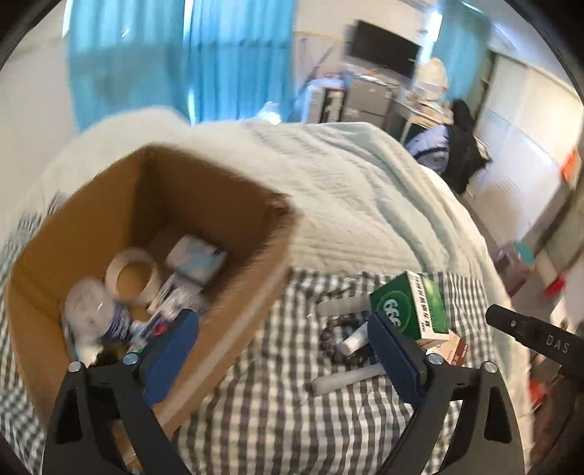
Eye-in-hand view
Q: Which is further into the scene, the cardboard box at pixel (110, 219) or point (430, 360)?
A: cardboard box at pixel (110, 219)
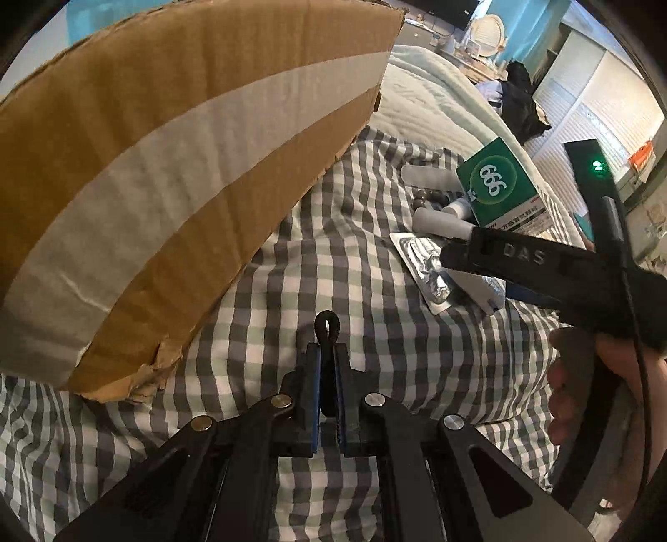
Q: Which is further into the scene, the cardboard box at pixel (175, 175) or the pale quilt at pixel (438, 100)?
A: pale quilt
